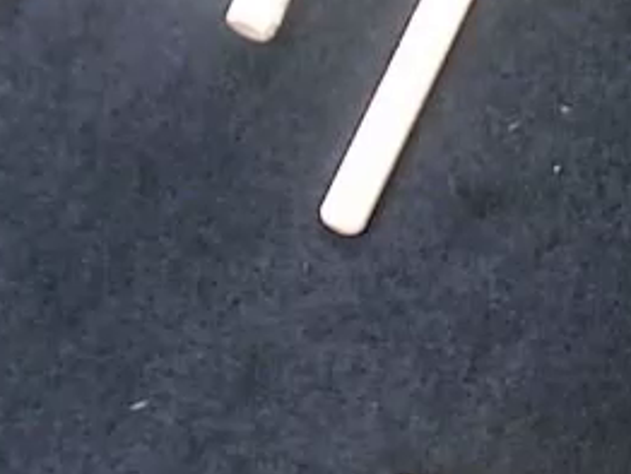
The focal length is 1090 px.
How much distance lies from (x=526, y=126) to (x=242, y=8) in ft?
0.143

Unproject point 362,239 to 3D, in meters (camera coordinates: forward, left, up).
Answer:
(0.155, -0.007, 0.000)

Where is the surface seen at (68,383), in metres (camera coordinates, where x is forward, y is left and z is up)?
(0.153, 0.034, -0.020)

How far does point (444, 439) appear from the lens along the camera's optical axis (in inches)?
5.91

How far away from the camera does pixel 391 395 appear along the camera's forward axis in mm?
151

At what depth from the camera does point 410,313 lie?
0.153 meters

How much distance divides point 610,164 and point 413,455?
5.1 cm

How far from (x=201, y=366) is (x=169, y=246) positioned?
0.017 m

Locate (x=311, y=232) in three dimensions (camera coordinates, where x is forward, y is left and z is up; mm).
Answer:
(155, 0, 1)

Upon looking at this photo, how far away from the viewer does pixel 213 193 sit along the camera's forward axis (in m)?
0.157

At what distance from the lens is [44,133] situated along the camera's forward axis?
0.158 meters

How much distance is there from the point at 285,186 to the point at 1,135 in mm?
39

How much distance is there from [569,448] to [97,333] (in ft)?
0.222

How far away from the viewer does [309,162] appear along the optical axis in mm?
157

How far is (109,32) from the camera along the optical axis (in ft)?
0.527

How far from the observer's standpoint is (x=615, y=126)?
15.8 centimetres

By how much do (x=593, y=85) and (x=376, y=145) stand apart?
0.108ft

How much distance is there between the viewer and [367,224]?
0.508ft
